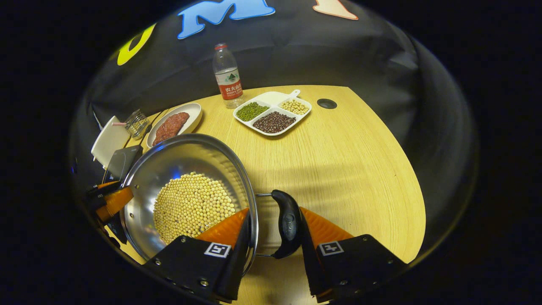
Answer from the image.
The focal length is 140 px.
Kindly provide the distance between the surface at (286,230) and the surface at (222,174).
Best guess: 140 mm.
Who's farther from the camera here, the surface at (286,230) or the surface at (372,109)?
The surface at (372,109) is more distant.
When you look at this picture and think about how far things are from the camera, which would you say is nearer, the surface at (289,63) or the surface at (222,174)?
That's the surface at (222,174).
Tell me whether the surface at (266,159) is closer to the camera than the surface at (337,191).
No
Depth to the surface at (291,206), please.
Its depth is about 119 mm.
